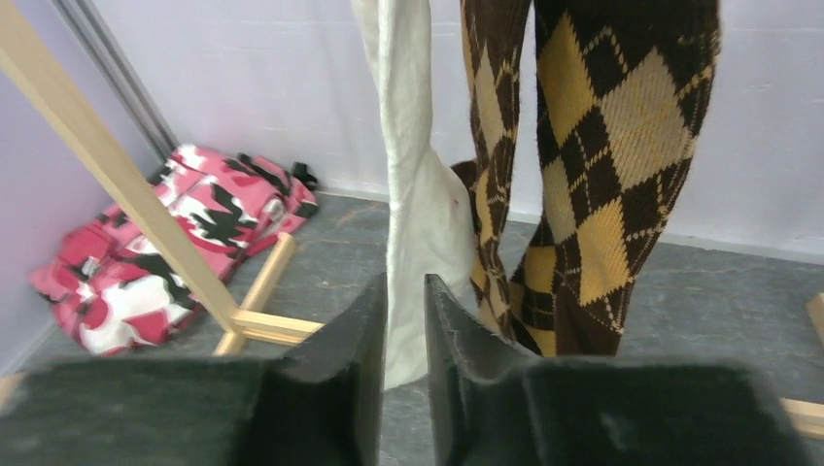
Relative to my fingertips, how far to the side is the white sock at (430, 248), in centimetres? 1.3cm right
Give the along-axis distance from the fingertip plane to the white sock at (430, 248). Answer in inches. 2.1in
